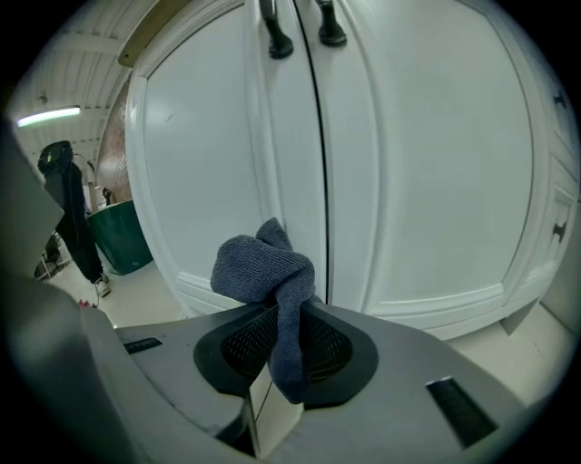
the surface at (332, 166) or the surface at (274, 216) farther away	the surface at (274, 216)
viewer distance to the surface at (271, 159)	94 mm
depth of the surface at (393, 288)	103 mm
the surface at (260, 141) distance to camera	92 mm
the surface at (271, 159) / the surface at (274, 216) distance	44 mm
straight-line distance the surface at (274, 200) to the surface at (348, 212)	56 mm
measured depth of the surface at (348, 212)	90 mm
dist the surface at (393, 288) to the surface at (332, 166)	119 mm
